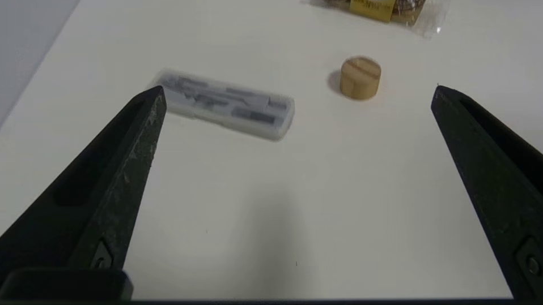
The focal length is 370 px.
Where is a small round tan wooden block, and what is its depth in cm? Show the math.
Position in the image: (361, 68)
Edges: (358, 99), (362, 56)
Size in the image = √((362 - 358)² + (99 - 56)²) = 43 px
Physical size ≈ 3.6 cm
Distance = focal length × physical size / size in the image = 370 × 3.6 / 43 = 31.0 cm
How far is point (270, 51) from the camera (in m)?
0.352
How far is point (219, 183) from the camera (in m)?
0.264
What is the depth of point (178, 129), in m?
0.298
